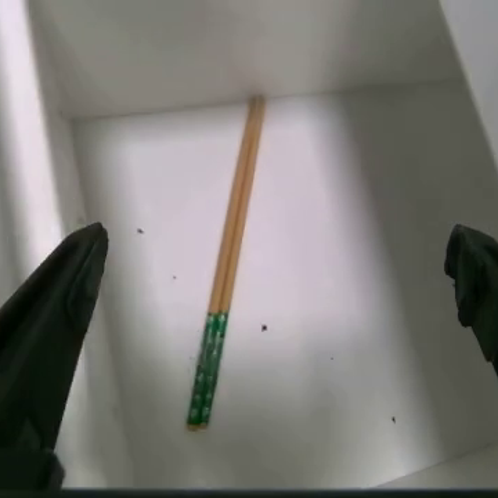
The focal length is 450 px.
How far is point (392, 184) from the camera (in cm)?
32.6
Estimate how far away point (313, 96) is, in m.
0.327
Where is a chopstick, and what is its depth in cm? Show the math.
Position in the image: (240, 198)
Endpoints: (197, 429), (256, 97)
Size in pixels = √((256 − 197)² + (429 − 97)²) = 337 px
Actual size ≈ 22.6 cm
Distance = focal length × actual size / size in pixels = 450 × 22.6 / 337 = 30.2 cm
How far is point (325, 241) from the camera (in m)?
0.311
